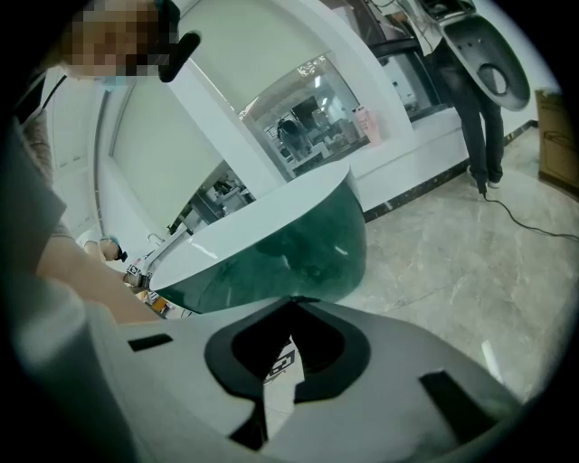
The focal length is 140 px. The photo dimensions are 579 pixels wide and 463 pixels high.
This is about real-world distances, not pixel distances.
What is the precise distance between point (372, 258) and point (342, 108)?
43.33 inches

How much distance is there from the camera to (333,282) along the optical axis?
46.7 centimetres

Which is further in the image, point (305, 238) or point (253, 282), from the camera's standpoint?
point (253, 282)

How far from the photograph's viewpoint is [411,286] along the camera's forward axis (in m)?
0.441

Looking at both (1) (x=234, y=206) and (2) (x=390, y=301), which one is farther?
(1) (x=234, y=206)

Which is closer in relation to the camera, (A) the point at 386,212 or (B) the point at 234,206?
(A) the point at 386,212

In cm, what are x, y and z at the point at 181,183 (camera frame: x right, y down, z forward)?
(-103.1, -45.3, 105.3)

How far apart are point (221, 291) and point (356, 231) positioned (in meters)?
0.512

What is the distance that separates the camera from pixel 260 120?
91.8 cm

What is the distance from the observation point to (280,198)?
82.7 centimetres

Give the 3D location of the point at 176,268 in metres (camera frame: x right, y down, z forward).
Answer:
(-0.785, 0.255, 0.769)

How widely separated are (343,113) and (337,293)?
1.227m

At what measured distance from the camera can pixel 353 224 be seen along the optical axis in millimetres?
396

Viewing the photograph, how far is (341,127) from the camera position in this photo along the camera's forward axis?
89.3 centimetres

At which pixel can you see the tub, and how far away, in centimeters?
[272,244], 34.0 centimeters

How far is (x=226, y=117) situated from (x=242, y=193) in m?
0.876

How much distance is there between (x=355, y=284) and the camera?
0.551 meters

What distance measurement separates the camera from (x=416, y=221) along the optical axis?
24.77 inches
